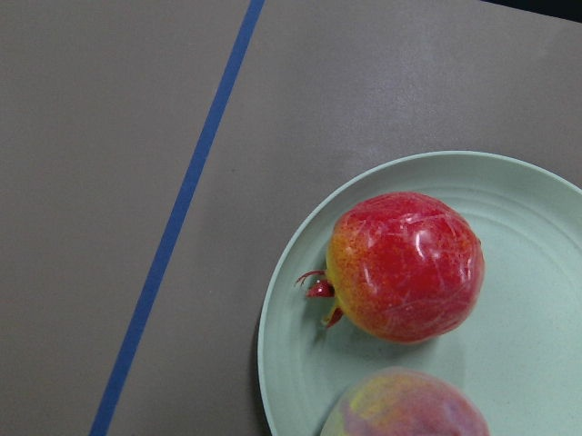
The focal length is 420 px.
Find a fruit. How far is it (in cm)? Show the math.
Position in the image: (405, 272)
Edge pixels: (333, 229), (465, 318)
Span in the image = √((465 - 333)² + (318 - 229)²) = 159 px
Real span ≈ 7.6 cm
Distance from the camera = focal length · real span / span in the image = 420 · 7.6 / 159 = 20.1 cm
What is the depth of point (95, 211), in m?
0.278
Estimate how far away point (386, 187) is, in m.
0.253
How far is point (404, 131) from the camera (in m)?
0.282
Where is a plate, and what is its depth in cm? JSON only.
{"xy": [514, 356], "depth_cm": 24.3}
